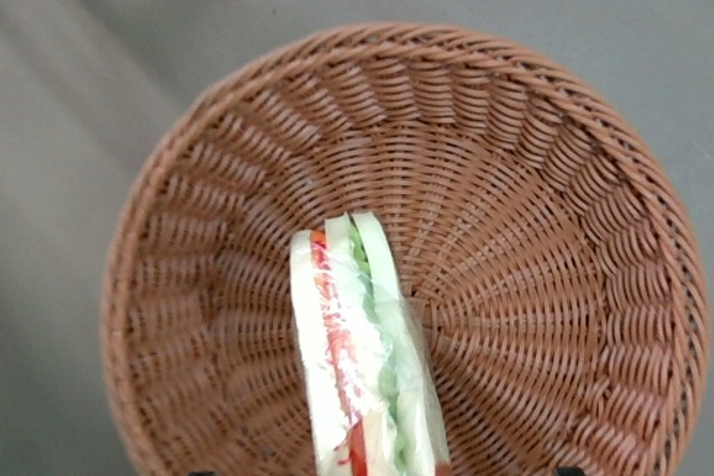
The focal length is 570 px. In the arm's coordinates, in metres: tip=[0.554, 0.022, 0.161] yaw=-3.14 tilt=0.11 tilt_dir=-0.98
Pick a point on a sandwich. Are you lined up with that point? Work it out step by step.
Sandwich: at (364, 367)
Spot straight below the gripper: (403, 390)
Offset right in the picture ~ -0.017 m
Offset up in the picture ~ 0.007 m
Picture right, in the arm's axes = (cos(yaw), sin(yaw)) = (cos(-3.14), sin(-3.14)) = (-1.000, -0.002)
Picture up, in the arm's axes = (-sin(yaw), cos(yaw)) = (0.002, -1.000)
Move = offset right * picture right + offset up * picture up = -0.017 * (-1.000, -0.002) + 0.007 * (0.002, -1.000) = (0.017, -0.007) m
New position = tip + move = (0.554, 0.022) + (0.017, -0.007) = (0.571, 0.015) m
Distance to move = sqrt(0.017**2 + (-0.007)**2) = 0.018 m
Lined up (within 0.02 m)? 0.018 < 0.02, so yes
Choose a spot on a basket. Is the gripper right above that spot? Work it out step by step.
Basket: at (538, 203)
Spot straight below the gripper: (403, 390)
Offset right in the picture ~ 0.065 m
Offset up in the picture ~ 0.077 m
Picture right, in the arm's axes = (cos(yaw), sin(yaw)) = (cos(-3.14), sin(-3.14)) = (-1.000, -0.002)
Picture up, in the arm's axes = (-sin(yaw), cos(yaw)) = (0.002, -1.000)
Move = offset right * picture right + offset up * picture up = 0.065 * (-1.000, -0.002) + 0.077 * (0.002, -1.000) = (-0.065, -0.077) m
New position = tip + move = (0.554, 0.022) + (-0.065, -0.077) = (0.489, -0.055) m
Distance to move = sqrt((-0.065)**2 + (-0.077)**2) = 0.101 m
Lined up (within 0.02 m)? 0.101 >= 0.02, so no
